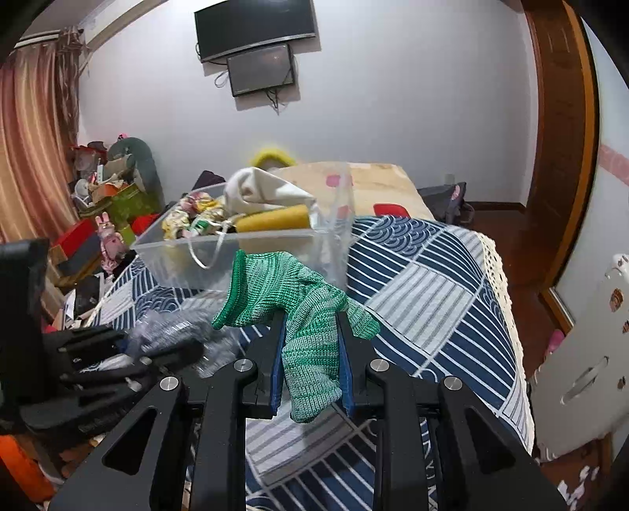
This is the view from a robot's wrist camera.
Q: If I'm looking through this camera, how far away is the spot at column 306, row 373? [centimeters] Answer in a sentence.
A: The camera sees the spot at column 306, row 373 at a depth of 9.3 centimeters.
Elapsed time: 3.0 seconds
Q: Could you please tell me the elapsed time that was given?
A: The elapsed time given is 3.0 seconds.
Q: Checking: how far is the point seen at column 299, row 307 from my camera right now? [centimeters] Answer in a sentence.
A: The z-distance from the camera to the point seen at column 299, row 307 is 11.2 centimeters.
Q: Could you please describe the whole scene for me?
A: A black gripper is holding a green knitted item above a table with a blue and white patterned cloth. A clear plastic container with assorted items sits on the table. Behind it are a white wall with a dark screen, a striped curtain, a pile of toys and a brown door.
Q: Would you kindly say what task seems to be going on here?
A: The gripper seems to be picking up or moving a green knitted item over the table.
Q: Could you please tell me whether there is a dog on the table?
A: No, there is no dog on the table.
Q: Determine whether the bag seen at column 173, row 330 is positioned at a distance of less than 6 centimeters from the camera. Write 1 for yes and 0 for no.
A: 0
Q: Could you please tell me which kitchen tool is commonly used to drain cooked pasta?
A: A colander
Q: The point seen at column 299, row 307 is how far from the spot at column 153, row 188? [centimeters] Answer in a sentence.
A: The direct distance between the spot at column 153, row 188 and the point seen at column 299, row 307 works out to 191.9 centimeters.
